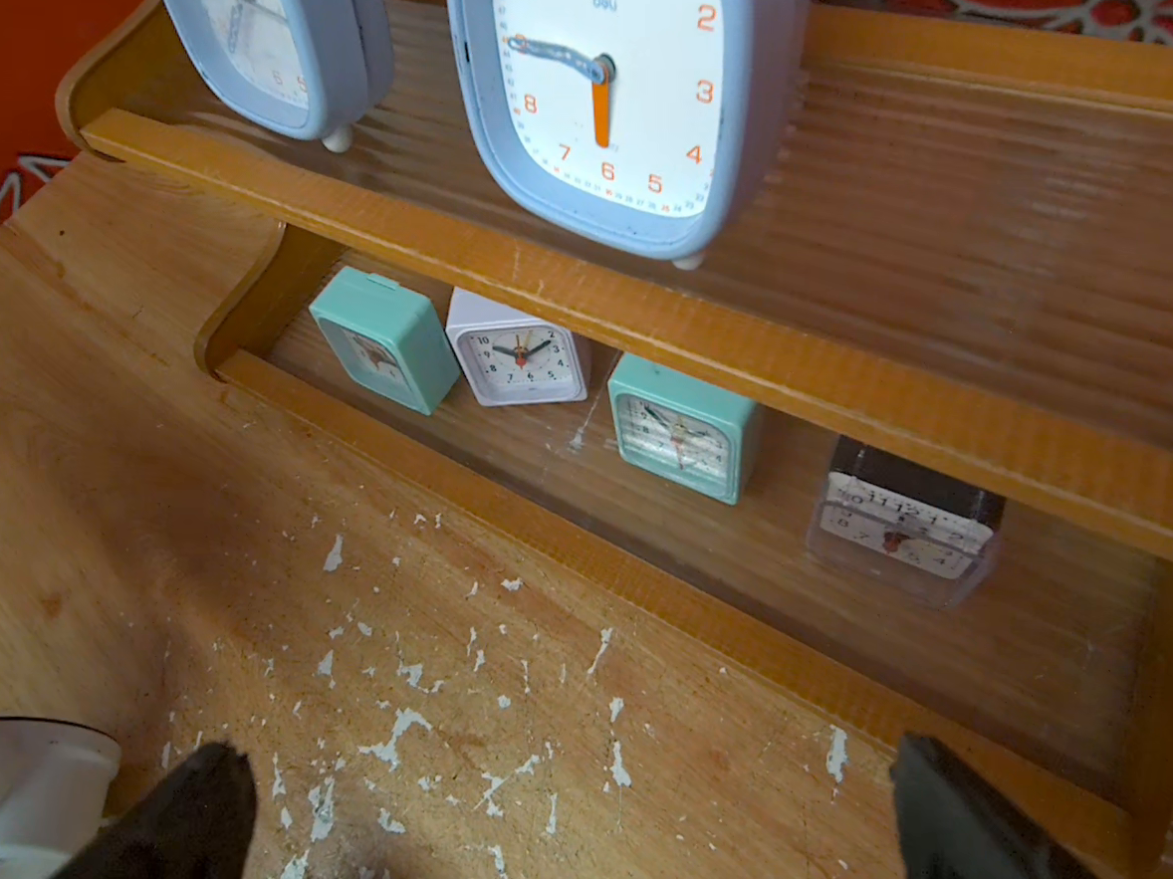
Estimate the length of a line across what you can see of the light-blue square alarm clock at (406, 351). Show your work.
Real span ≈ 7.9 cm
Edges: (324, 289), (451, 385)
Apparent span = √((451 − 324)² + (385 − 289)²) = 159 px
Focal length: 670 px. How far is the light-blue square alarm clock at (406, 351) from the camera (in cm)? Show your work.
Depth = focal length × real span / apparent span = 670 × 7.9 / 159 = 33.3 cm
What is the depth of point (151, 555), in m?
0.387
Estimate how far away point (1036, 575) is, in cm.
28.2
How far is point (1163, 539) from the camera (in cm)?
14.1
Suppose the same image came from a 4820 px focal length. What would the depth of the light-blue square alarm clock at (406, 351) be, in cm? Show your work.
Depth = focal length × real span / apparent span = 4820 × 7.9 / 159 = 239.5 cm
